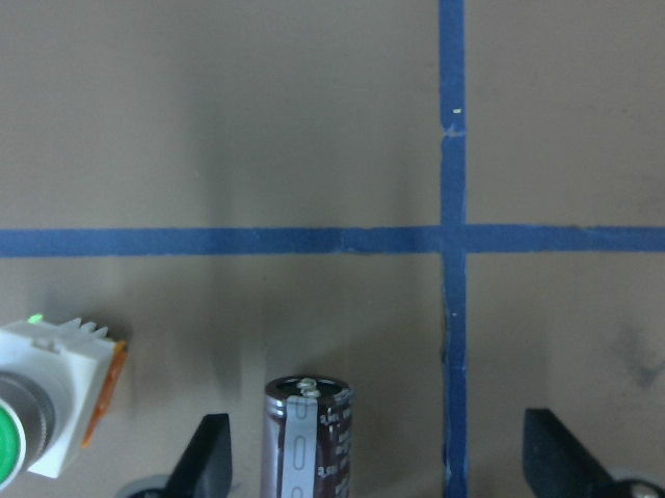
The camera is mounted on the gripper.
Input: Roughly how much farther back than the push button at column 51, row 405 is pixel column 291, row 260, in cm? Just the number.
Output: 5.1
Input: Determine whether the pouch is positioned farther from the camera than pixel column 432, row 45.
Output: No pouch in view
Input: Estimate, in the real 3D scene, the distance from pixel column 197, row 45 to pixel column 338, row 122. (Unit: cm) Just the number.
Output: 5.7
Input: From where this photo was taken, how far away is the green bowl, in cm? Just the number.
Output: No green bowl in view
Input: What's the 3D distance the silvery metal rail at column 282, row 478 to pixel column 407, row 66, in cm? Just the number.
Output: Not in the image
